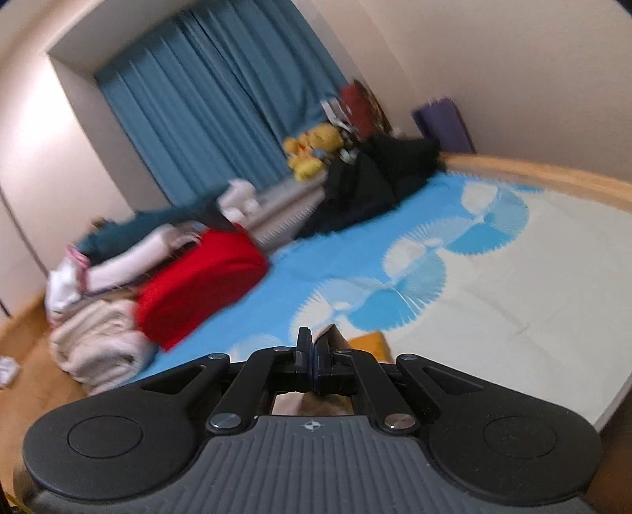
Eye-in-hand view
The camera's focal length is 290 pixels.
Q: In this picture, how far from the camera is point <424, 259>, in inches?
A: Approximately 28.2 inches.
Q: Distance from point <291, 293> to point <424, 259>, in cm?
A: Approximately 44.6 centimetres.
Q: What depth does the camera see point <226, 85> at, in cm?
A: Approximately 187.1 centimetres.
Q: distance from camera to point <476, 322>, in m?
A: Approximately 0.469 metres.
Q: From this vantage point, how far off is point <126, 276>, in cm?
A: Approximately 107.9 centimetres.
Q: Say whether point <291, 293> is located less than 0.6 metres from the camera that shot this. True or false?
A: False.
